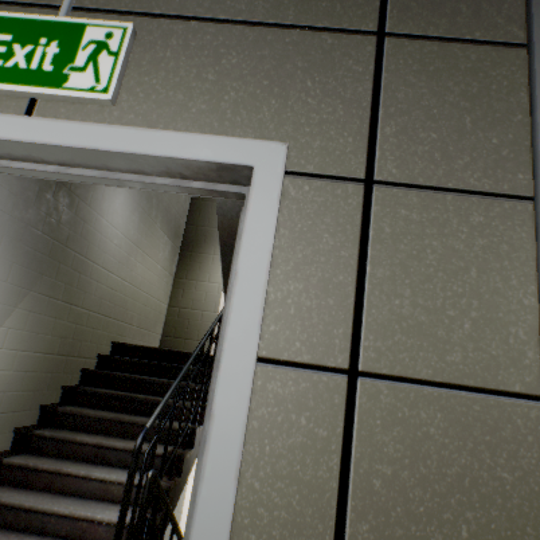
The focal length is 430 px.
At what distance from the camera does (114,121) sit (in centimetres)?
124

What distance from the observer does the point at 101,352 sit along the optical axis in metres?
5.28

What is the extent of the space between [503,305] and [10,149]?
4.61 ft

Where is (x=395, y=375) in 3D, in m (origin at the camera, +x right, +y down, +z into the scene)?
(0.30, 0.24, 1.02)

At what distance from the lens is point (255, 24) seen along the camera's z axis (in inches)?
50.9

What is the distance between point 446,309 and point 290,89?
0.75 meters

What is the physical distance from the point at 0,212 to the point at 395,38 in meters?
3.17

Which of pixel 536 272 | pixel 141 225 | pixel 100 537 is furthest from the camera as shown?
pixel 141 225

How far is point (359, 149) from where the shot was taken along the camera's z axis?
3.82 feet

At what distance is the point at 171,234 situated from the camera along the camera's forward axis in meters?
7.14

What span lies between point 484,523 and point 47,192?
394 cm

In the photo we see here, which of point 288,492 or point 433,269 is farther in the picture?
point 433,269

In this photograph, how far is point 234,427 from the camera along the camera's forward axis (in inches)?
38.1

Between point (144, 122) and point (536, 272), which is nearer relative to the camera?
point (536, 272)

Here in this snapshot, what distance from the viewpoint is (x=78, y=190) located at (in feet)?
14.0

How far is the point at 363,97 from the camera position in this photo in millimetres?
1206

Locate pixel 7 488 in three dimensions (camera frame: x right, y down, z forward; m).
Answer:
(-1.97, 1.62, 3.42)

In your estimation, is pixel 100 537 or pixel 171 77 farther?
pixel 100 537

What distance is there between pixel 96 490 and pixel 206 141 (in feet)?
10.7

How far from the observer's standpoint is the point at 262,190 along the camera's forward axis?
1104mm

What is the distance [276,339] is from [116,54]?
96 cm

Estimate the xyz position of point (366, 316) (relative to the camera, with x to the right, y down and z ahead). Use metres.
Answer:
(0.24, 0.11, 1.05)

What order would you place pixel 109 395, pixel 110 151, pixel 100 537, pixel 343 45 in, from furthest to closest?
1. pixel 109 395
2. pixel 100 537
3. pixel 343 45
4. pixel 110 151
